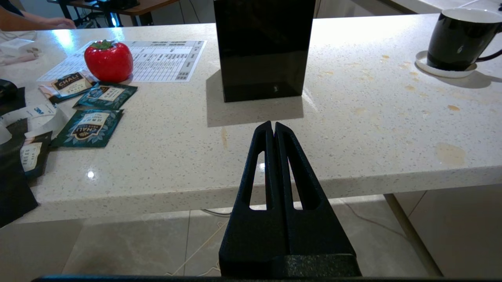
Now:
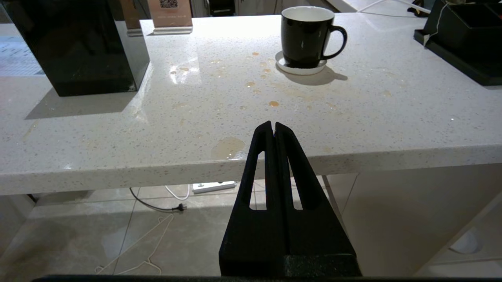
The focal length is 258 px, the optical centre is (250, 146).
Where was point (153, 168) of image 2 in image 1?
[388, 177]
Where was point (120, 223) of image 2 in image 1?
[180, 229]
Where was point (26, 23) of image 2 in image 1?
[230, 27]
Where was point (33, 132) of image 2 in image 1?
[230, 141]
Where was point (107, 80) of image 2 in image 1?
[278, 85]
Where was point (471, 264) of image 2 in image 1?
out of view
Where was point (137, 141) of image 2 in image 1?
[350, 149]
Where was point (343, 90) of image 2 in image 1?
out of view
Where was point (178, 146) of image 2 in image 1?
[396, 153]
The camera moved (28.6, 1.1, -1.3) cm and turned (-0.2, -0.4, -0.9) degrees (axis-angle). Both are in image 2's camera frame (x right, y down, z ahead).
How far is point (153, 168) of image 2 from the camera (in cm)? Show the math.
Match in image 1: (388, 177)
Lens distortion: small
With the camera's turn undone = (388, 177) rotated by (0.2, 0.4, 0.9) degrees = (390, 178)
Parallax in x = 390 - 153 = 237 px
Pixels from centre = 390 - 250 = 140 px
Depth = (focal length × move right - pixels from centre × move ahead) / parallax = (258 × 28.6 - 140 × (-1.3)) / 237 = (7378.8 - (-182)) / 237 = 7560.8 / 237 = 31.9 cm
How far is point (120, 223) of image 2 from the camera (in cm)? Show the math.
Match in image 1: (180, 229)
Lens distortion: small
With the camera's turn undone = (180, 229) rotated by (0.2, 0.4, 0.9) degrees = (181, 227)
Parallax in x = 181 - 120 = 61 px
Pixels from centre = 181 - 250 = -69 px
Depth = (focal length × move right - pixels from centre × move ahead) / parallax = (258 × 28.6 - (-69) × (-1.3)) / 61 = (7378.8 - 89.7) / 61 = 7289.1 / 61 = 119.5 cm
